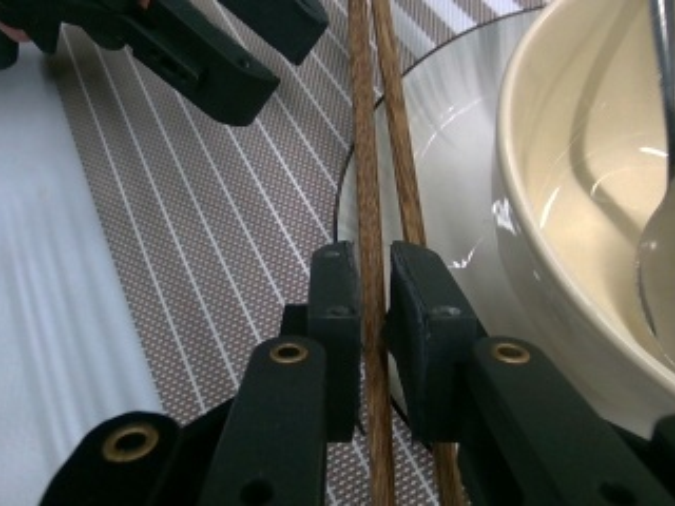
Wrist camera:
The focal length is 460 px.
Operator: Report the point-to-point distance between the cream bowl at (x=564, y=211) and point (x=399, y=138).
Robot: About 5.9 centimetres
Operator: Report the point-to-point distance between point (x=650, y=178) and point (x=368, y=289).
Robot: About 11.0 centimetres
Operator: Report the point-to-point distance between point (x=13, y=57) and point (x=83, y=363).
Robot: About 14.7 centimetres
